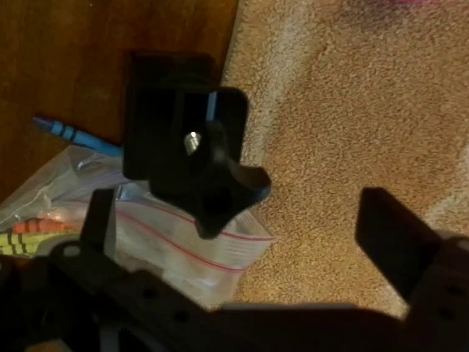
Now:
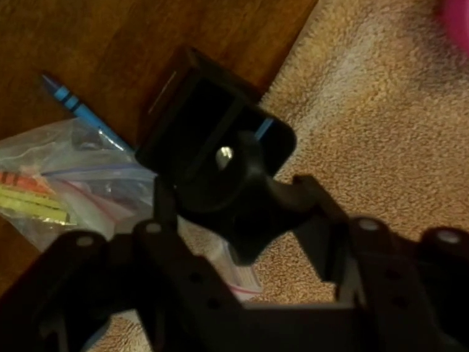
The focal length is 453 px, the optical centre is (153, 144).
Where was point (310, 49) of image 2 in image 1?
[249, 33]
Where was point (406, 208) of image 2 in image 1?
[387, 135]
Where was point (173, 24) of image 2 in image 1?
[124, 51]
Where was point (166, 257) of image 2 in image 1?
on the gripper
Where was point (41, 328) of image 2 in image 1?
on the gripper
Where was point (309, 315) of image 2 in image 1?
on the gripper
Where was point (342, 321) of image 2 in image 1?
on the gripper
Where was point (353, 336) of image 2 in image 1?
on the gripper
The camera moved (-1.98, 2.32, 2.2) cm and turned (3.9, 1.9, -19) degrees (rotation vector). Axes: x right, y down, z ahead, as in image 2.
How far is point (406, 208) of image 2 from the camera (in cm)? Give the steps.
Match in image 1: (387, 135)
Lens distortion: small
With the camera's turn undone = (387, 135) rotated by (-3.9, -1.9, 19) degrees = (355, 239)
Disparity in x = 355 - 406 = -51 px
Pixels from centre = 355 - 153 = 202 px
Depth = (focal length * move right - pixels from centre * move ahead) / disparity = (453 * (-1.98) - 202 * 2.2) / (-51) = (-896.94 - 444.4) / (-51) = -1341.34 / (-51) = 26.3 cm
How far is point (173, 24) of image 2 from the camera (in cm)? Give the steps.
Match in image 1: (124, 51)
Lens distortion: small
With the camera's turn undone = (124, 51) rotated by (-3.9, -1.9, 19) degrees = (136, 75)
Disparity in y = 75 - 24 = 51 px
Pixels from centre = 75 - 144 = -69 px
Depth = (focal length * move down - pixels from centre * move ahead) / disparity = (453 * 2.32 - (-69) * 2.2) / 51 = (1050.96 - (-151.8)) / 51 = 1202.76 / 51 = 23.6 cm
